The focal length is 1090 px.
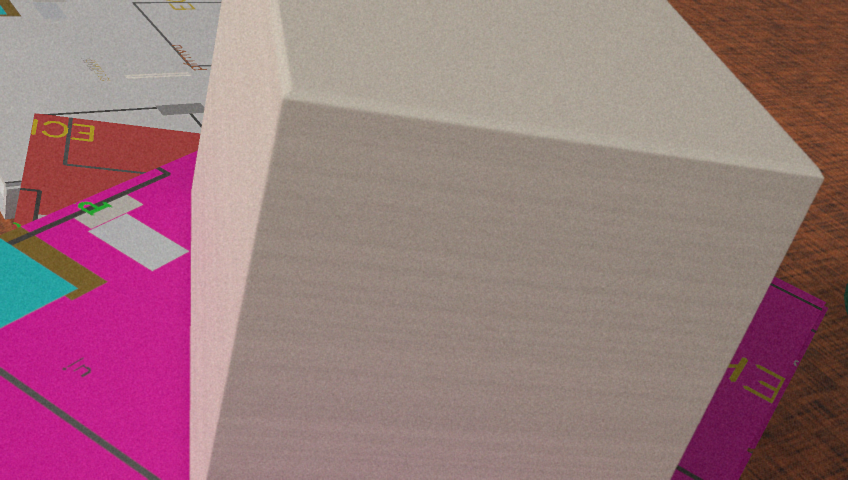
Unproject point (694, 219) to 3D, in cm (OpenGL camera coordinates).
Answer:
(3.0, 0.2, -12.0)

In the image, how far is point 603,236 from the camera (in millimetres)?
119

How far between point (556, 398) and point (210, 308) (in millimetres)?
49

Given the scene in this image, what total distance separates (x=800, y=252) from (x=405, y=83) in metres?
0.272

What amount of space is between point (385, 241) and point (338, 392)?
0.021 metres

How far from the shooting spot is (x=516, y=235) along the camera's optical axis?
11.7 centimetres

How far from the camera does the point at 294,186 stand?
10.9 centimetres

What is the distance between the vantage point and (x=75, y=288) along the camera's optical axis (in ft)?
0.583

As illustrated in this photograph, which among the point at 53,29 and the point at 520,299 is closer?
the point at 520,299

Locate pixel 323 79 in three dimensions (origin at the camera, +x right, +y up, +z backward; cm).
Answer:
(-1.0, 1.6, -10.7)

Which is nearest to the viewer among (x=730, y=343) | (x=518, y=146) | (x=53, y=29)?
(x=518, y=146)

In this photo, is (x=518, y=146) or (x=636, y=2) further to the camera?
(x=636, y=2)

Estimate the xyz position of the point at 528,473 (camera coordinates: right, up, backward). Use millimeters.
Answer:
(13, -30, -138)

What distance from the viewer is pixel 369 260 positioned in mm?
115

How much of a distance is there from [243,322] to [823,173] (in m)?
0.342

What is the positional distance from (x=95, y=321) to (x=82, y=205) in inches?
1.31

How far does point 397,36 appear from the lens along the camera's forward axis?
0.396 feet

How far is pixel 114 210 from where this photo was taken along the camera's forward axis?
0.652ft

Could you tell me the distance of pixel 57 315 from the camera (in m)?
0.171

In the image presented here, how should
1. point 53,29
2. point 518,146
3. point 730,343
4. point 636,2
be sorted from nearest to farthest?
point 518,146
point 730,343
point 636,2
point 53,29

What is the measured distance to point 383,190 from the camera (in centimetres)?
11.1

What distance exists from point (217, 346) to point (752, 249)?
6.4 centimetres
